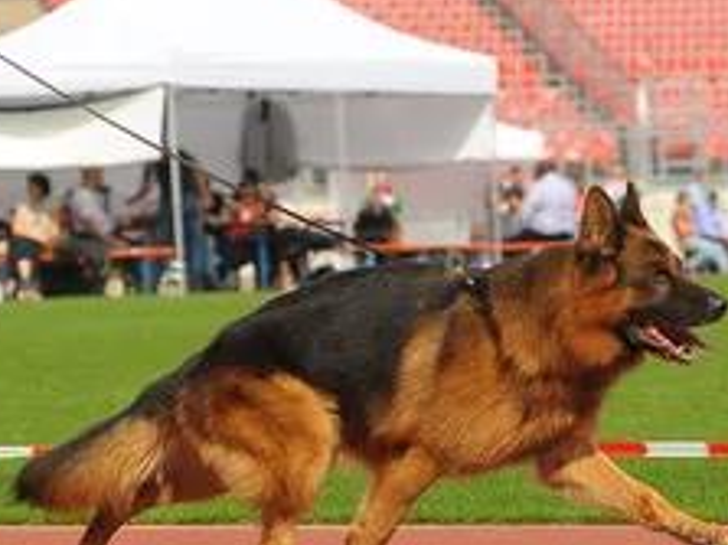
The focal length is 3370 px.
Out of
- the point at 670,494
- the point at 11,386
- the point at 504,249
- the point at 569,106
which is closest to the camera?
the point at 670,494

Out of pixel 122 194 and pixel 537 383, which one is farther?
pixel 122 194

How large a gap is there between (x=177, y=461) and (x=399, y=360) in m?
0.72

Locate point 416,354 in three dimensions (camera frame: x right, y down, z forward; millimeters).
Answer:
(145, 227, 9363)

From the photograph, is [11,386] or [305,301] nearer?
[305,301]

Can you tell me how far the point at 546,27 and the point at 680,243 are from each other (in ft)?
25.2

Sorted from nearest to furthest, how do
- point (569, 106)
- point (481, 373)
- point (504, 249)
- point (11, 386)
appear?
point (481, 373) → point (11, 386) → point (504, 249) → point (569, 106)

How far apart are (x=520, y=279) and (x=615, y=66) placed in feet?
123

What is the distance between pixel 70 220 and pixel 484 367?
28.1m

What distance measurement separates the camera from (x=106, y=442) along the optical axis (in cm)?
959

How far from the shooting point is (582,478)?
373 inches

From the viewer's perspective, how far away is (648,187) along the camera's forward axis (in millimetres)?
44723

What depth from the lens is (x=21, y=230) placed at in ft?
120

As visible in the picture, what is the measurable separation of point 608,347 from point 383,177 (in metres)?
27.2

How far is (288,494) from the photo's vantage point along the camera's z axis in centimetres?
931

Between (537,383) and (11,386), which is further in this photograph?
(11,386)

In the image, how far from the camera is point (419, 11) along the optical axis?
48519mm

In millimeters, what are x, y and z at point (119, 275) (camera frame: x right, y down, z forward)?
(-2702, 37, 37298)

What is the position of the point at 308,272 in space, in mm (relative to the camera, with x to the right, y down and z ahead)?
(-633, 0, 38525)

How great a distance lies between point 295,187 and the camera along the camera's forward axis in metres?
38.9

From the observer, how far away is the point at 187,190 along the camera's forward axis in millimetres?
37502

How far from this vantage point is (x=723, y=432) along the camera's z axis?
17073 mm

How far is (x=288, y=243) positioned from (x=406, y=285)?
2808 centimetres
